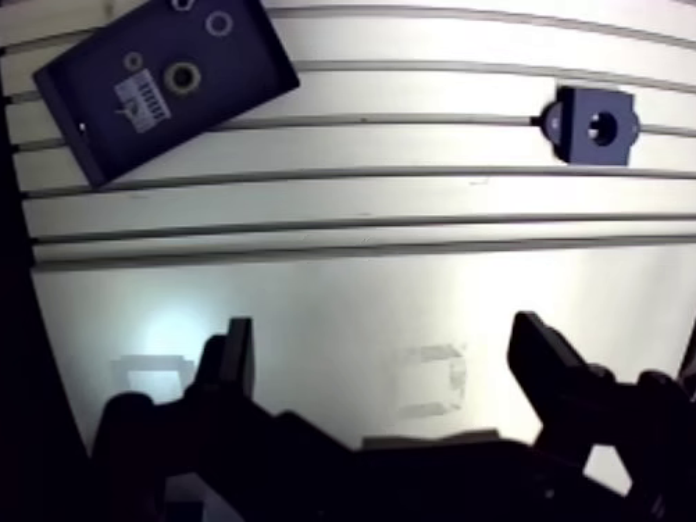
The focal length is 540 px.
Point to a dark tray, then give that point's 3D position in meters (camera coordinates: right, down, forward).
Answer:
(252, 64), at (-0.080, -0.171, 0.435)

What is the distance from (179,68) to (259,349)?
0.290 metres

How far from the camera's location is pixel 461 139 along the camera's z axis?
1.600ft

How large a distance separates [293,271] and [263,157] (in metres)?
0.113

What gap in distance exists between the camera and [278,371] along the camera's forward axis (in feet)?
1.824

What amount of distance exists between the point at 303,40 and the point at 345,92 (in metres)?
0.059

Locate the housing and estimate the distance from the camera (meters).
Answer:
(595, 124), 0.490 meters

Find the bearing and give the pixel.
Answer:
(179, 78)

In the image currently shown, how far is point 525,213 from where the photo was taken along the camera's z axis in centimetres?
52.5

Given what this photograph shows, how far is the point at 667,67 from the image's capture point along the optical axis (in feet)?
1.552

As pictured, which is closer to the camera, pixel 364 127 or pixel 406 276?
pixel 364 127

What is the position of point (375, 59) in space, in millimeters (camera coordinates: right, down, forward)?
(27, -179, 450)

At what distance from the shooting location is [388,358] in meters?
0.565

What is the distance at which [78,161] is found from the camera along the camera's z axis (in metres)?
0.425

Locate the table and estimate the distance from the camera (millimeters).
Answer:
(399,278), 527 millimeters

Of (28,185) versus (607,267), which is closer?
(28,185)

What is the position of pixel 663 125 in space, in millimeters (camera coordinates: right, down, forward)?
(351, -147, 499)

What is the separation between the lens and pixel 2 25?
390 mm

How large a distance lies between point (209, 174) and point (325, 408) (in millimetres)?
296

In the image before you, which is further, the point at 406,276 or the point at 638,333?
the point at 638,333

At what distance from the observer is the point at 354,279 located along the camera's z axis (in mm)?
521
